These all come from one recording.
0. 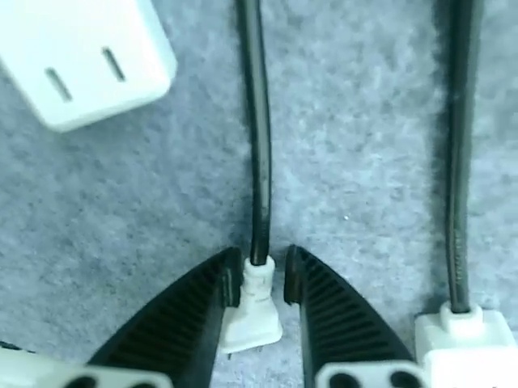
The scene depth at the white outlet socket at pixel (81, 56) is 72 mm.
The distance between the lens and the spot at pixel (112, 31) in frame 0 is 69 mm.
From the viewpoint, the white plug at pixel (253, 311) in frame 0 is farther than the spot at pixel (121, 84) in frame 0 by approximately 46 mm.
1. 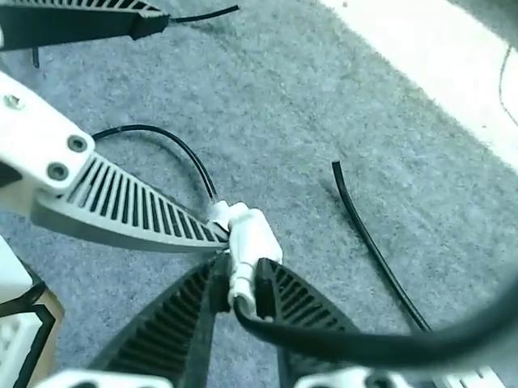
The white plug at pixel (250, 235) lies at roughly 140 mm from the camera.
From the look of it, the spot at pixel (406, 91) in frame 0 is 89 mm from the camera.
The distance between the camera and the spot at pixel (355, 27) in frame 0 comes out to 82 mm.
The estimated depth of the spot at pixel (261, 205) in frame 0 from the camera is 106 mm.
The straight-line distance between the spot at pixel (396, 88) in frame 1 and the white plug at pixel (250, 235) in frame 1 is 206 mm.
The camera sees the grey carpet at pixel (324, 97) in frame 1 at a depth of 278 mm.
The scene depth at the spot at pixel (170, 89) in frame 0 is 94 mm.
